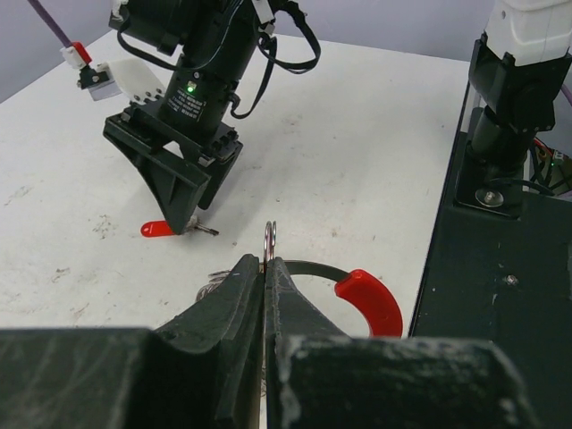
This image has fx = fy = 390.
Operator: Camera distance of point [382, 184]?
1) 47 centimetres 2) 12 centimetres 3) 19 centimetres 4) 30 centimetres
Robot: 1
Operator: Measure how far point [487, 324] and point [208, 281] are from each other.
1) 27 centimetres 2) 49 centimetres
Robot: 1
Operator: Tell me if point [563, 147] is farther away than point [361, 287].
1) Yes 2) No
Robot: 1
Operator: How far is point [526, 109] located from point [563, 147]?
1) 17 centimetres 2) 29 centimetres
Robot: 1
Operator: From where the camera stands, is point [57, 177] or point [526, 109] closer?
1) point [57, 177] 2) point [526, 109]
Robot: 2
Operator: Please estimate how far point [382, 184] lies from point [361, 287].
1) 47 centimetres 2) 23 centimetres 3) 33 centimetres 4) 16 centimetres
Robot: 3
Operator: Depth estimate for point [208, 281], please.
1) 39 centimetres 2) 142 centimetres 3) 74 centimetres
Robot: 1
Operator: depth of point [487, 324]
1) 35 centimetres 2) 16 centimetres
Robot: 1
